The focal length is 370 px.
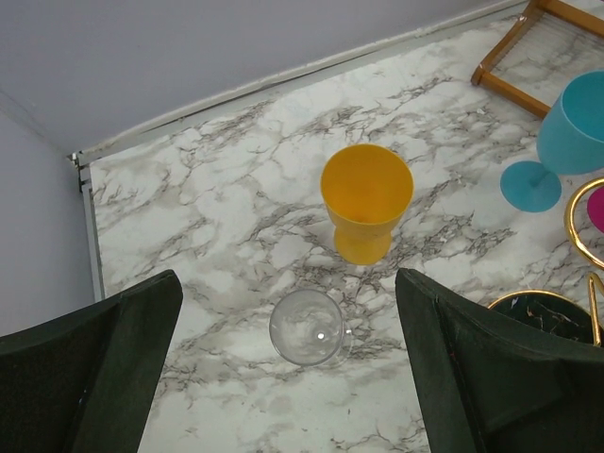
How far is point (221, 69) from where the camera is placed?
565 mm

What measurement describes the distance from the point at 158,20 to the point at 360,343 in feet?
1.567

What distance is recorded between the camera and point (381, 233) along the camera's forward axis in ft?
1.173

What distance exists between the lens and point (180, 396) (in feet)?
1.500

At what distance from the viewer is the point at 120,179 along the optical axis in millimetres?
573

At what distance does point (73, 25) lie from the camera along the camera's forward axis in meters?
0.438

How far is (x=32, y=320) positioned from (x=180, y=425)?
0.706 feet

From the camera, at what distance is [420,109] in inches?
21.45

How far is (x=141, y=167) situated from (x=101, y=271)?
0.168 m

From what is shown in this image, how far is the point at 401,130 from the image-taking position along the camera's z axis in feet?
1.764

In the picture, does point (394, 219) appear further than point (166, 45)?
No

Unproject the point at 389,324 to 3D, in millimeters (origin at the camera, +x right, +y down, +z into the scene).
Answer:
(103, 114, 453)

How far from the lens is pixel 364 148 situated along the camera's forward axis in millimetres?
353

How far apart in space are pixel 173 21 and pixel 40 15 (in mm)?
145

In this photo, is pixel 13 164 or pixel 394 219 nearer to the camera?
pixel 394 219

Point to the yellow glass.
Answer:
[367,200]

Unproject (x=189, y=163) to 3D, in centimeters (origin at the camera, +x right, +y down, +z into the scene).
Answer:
(-17.8, -10.4, 56.6)

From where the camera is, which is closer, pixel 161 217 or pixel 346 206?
pixel 346 206
